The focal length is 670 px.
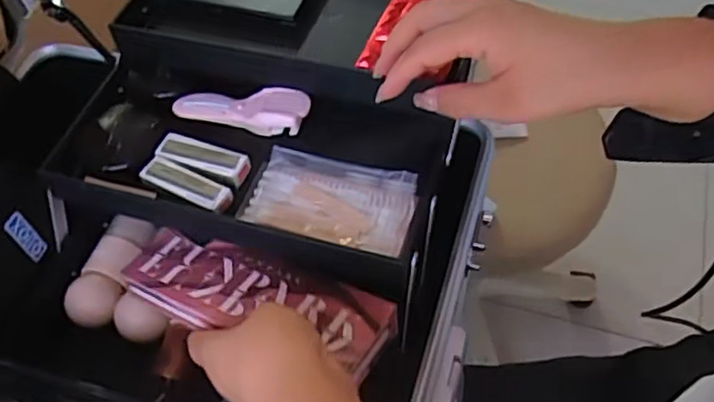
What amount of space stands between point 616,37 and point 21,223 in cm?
39.8

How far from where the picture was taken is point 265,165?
467 millimetres

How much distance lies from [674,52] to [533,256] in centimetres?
40.1

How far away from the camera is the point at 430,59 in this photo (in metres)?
0.38

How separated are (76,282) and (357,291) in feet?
0.74

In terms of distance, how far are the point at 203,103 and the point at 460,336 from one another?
0.25 meters

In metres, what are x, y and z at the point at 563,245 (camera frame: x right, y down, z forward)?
(0.222, 0.048, 0.728)

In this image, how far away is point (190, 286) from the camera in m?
0.44

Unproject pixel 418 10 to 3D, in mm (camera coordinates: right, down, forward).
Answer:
(36, -113, 397)

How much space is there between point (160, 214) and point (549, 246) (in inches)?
17.33

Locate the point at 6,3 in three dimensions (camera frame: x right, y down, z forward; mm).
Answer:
(-297, -167, 562)

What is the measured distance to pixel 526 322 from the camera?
113.0cm

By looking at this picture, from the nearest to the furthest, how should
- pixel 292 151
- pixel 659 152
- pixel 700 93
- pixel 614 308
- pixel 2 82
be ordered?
pixel 700 93, pixel 659 152, pixel 292 151, pixel 2 82, pixel 614 308

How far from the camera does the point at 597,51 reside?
35.8 cm

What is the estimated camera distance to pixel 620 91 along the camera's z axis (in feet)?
1.17

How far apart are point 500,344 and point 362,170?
0.75 meters

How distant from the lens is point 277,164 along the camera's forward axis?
0.47 m

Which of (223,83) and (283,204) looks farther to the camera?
(223,83)

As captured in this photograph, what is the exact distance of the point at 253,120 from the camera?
0.49 meters

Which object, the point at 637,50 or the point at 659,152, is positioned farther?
the point at 659,152

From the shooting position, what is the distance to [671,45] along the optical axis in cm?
35.7

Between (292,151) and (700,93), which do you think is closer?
(700,93)

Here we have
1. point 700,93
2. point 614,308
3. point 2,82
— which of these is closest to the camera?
point 700,93
